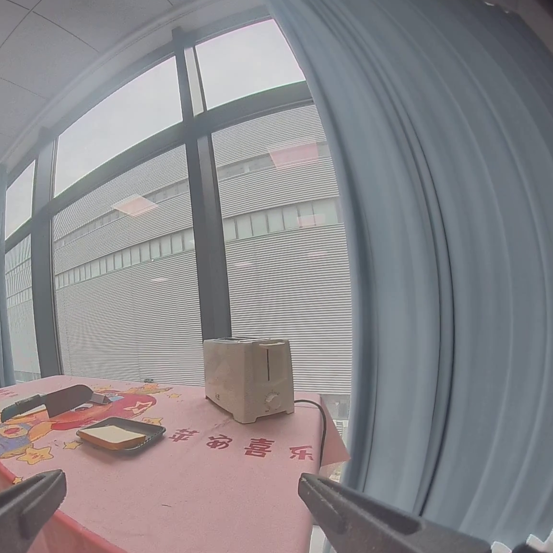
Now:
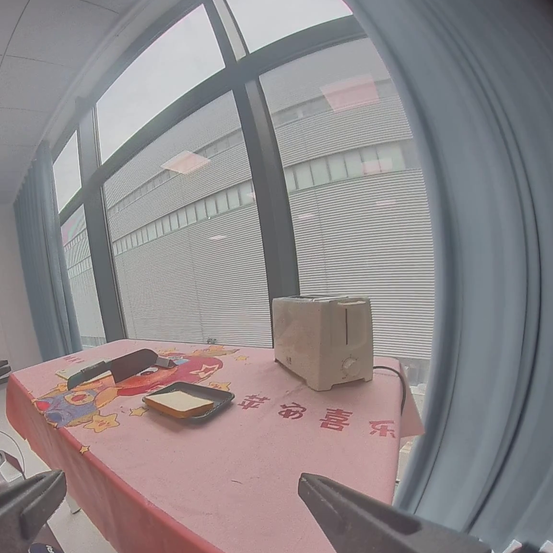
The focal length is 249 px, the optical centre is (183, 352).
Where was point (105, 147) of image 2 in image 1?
[60, 180]
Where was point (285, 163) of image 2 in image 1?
[226, 214]
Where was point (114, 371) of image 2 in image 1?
[49, 406]
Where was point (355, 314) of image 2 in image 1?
[275, 354]
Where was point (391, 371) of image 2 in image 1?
[311, 404]
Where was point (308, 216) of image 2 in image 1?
[246, 263]
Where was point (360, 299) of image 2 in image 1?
[280, 340]
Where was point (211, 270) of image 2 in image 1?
[149, 311]
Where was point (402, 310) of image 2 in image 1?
[324, 350]
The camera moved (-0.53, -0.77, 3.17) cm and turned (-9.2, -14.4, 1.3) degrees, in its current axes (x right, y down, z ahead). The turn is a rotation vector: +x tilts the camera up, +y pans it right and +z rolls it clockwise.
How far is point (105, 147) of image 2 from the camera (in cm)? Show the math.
Match in image 1: (60, 180)
Lens distortion: too large to triangulate
Depth ≈ 159.4 cm
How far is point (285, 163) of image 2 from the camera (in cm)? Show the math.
Match in image 1: (226, 214)
Lens distortion: too large to triangulate
Depth ≈ 79.9 cm
